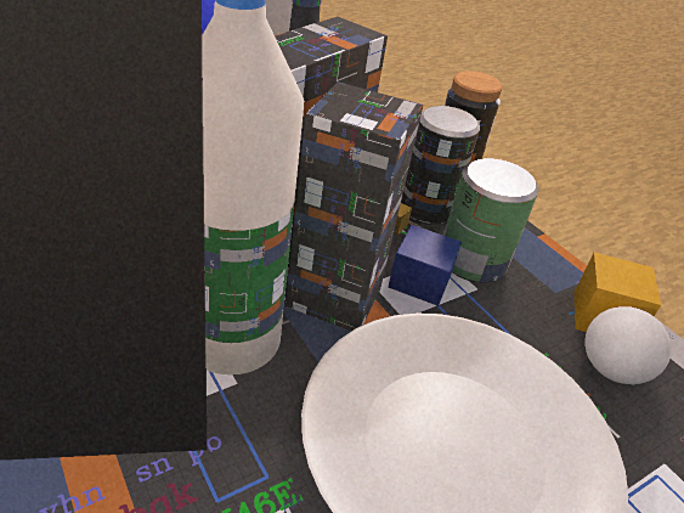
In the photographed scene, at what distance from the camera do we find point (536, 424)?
0.507 m

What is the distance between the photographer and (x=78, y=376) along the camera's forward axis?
0.967ft

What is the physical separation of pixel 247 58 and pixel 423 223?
394 mm

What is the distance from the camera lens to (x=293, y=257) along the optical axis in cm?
53.4

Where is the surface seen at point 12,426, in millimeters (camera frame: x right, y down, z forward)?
(-173, 89, 312)

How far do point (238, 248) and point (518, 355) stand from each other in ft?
0.898

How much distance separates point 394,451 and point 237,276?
18.0 centimetres

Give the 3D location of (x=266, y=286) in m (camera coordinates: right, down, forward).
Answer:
(-0.057, 0.022, 0.457)

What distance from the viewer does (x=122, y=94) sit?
203 millimetres

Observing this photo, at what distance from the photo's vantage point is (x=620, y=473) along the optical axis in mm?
463

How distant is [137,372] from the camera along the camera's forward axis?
11.80 inches

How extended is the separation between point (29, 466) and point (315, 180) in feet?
0.965

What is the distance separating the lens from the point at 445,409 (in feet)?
1.666

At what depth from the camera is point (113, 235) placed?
24.2 centimetres

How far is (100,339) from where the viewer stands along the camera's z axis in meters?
0.280

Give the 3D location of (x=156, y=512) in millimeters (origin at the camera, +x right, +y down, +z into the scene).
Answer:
(-127, 174, 413)
